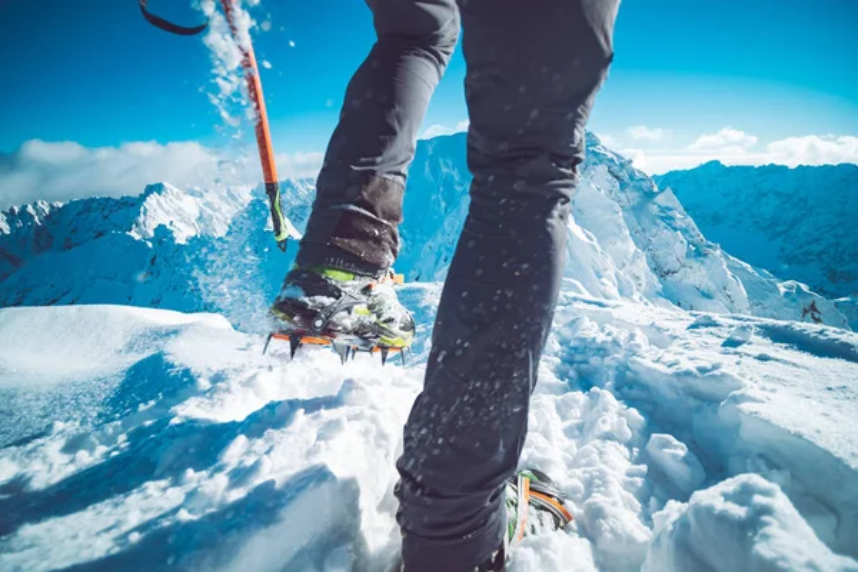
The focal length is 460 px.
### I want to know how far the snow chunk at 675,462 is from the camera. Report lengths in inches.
32.2

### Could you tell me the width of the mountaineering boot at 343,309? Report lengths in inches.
5.2

